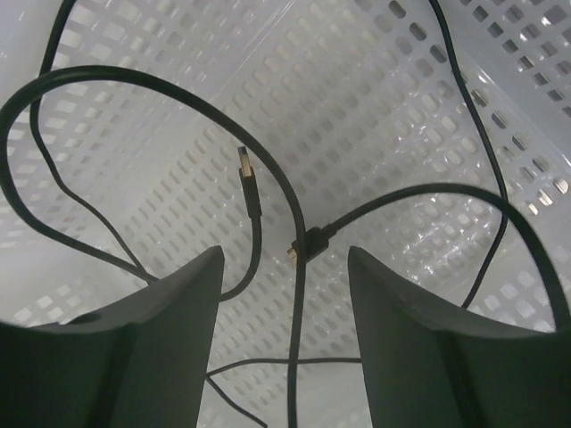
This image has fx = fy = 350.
How much more must the gripper move forward for its fingers to be level with the small connector located at x=318, y=236? Report lengths in millimeters.
46
Determine the left-right offset of the small connector located at x=318, y=236 from the fingertips. Report lengths in millimeters. Positive means left.
-21
